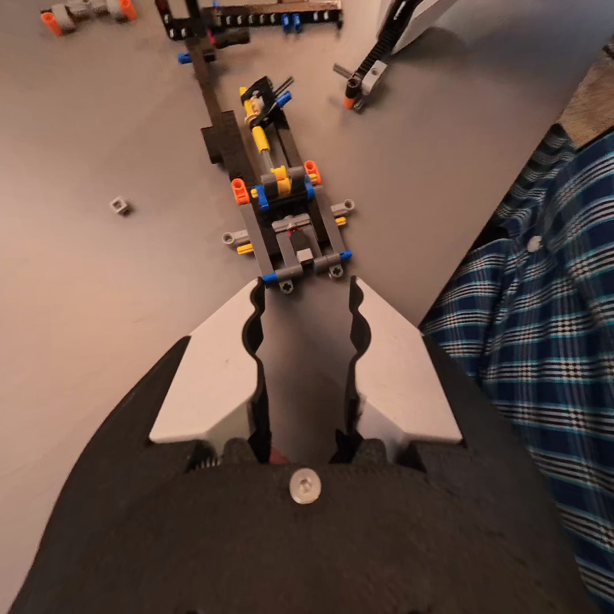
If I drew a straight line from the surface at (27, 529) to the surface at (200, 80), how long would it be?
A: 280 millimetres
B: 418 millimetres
A

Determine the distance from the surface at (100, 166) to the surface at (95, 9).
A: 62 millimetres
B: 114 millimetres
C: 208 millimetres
B

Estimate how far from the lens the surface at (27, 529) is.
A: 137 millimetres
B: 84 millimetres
A

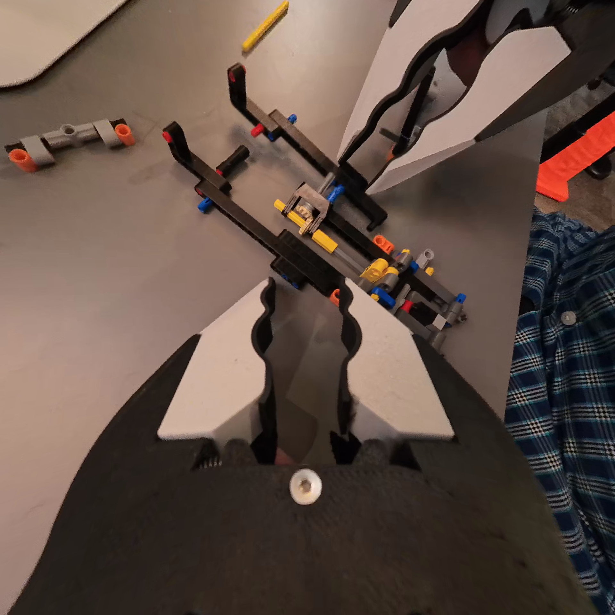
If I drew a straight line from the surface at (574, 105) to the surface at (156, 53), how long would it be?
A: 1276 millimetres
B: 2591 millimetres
B

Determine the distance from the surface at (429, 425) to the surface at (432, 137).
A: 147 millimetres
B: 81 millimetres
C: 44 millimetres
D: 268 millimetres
A

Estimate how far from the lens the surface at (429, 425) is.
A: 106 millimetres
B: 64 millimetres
B

